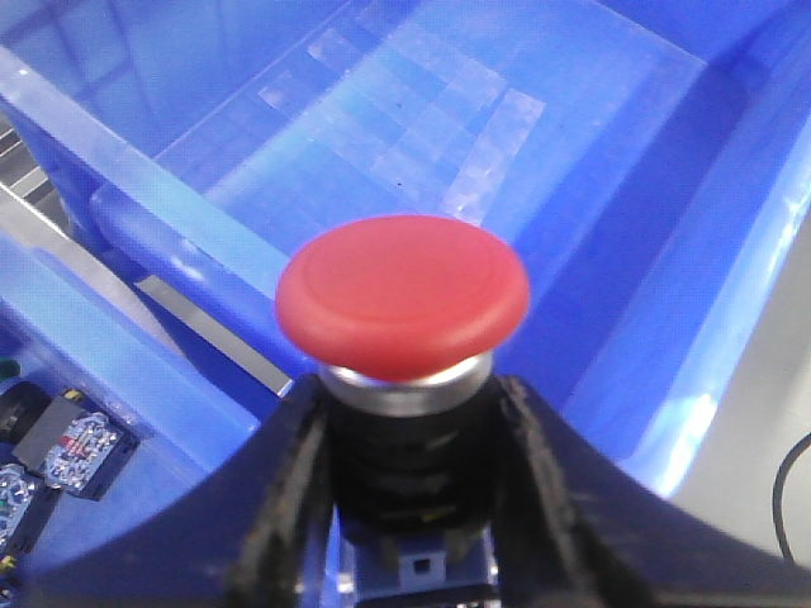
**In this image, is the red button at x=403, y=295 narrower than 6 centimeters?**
Yes.

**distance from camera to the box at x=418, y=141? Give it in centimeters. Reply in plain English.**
The box at x=418, y=141 lies at roughly 44.1 centimeters from the camera.

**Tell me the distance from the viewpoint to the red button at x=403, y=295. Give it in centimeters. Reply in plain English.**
The distance between the lens and the red button at x=403, y=295 is 9.1 centimeters.

